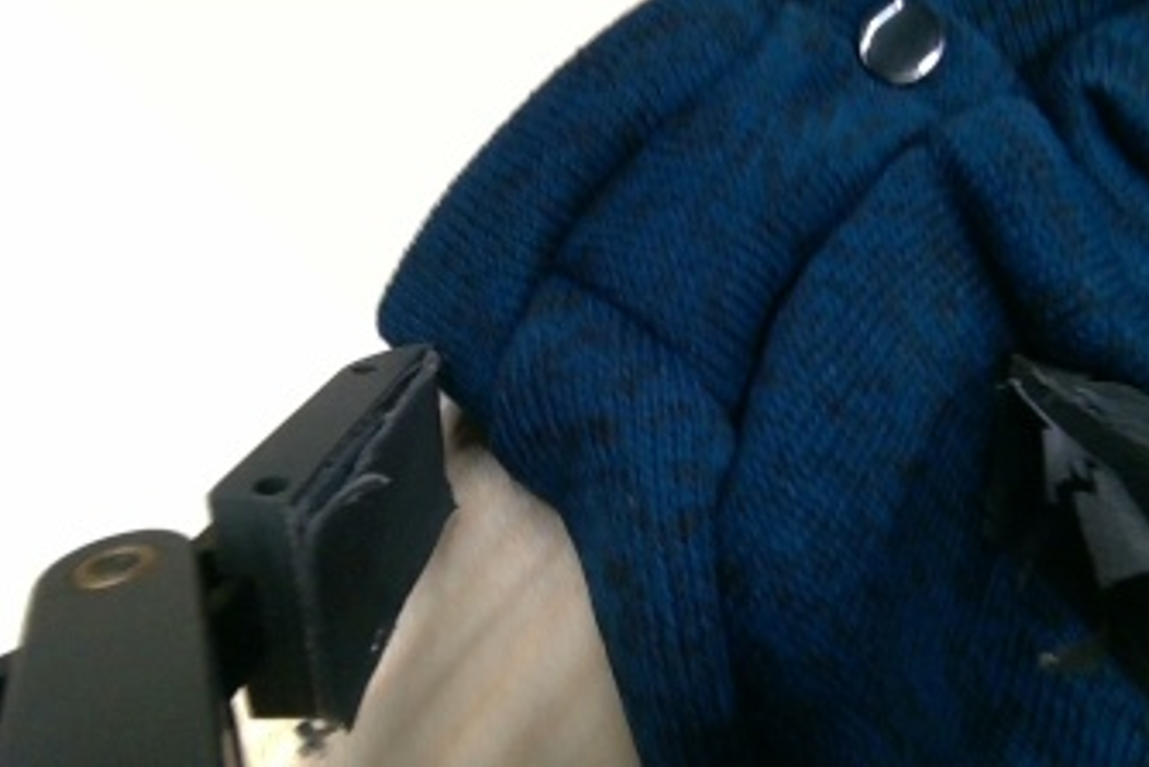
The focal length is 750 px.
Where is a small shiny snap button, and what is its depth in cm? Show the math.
Location: (903, 39)
Edge pixels: (867, 18), (936, 64)
Apparent size = sqrt((936 - 867)^2 + (64 - 18)^2) = 83 px
True size: about 1.2 cm
Depth = focal length * true size / apparent size = 750 * 1.2 / 83 = 10.8 cm
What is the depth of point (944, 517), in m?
0.088
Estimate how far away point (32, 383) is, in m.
0.107
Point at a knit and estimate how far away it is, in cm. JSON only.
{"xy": [885, 373], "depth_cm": 8.8}
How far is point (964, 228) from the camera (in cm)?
9.3
